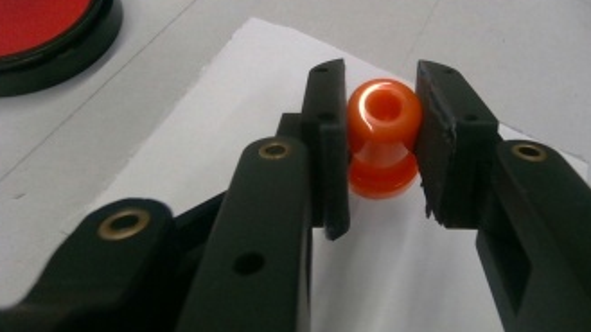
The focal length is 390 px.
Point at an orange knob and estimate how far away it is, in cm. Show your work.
Location: (383, 113)
Edges: (384, 79), (384, 198)
Span in the image = 198 - 79 = 119 px
Physical span ~ 3.2 cm
Distance from the camera = focal length * physical span / span in the image = 390 * 3.2 / 119 = 10.5 cm
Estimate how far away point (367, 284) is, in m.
0.120
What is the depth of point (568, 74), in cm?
17.9
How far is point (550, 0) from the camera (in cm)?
20.4
